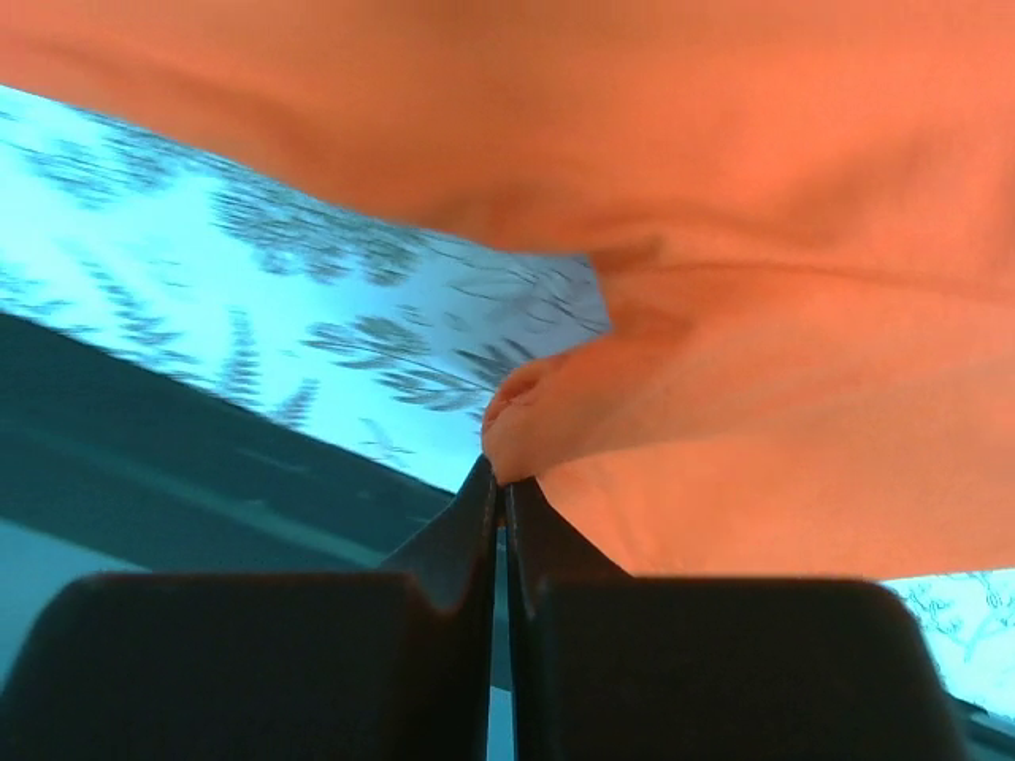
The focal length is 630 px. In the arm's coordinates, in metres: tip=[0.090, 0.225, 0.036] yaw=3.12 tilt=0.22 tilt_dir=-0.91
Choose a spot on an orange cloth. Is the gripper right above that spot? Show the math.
Orange cloth: pixel (781, 175)
Spot straight below the gripper: (506, 446)
Error right in the picture: about 0.052 m
Error up in the picture: about 0.063 m
Picture right, in the arm's axes = (cos(yaw), sin(yaw)) = (cos(3.12), sin(3.12)) = (-1.000, 0.022)
Picture up, in the arm's axes = (-sin(yaw), cos(yaw)) = (-0.022, -1.000)
Move = error right * picture right + error up * picture up = 0.052 * (-1.000, 0.022) + 0.063 * (-0.022, -1.000) = (-0.053, -0.062) m
Goal = tip + move = (0.090, 0.225) + (-0.053, -0.062) = (0.037, 0.163) m
Distance to move = sqrt((-0.053)^2 + (-0.062)^2) = 0.082 m
Lined up (within 0.02 m)? 0.082 >= 0.02, so no
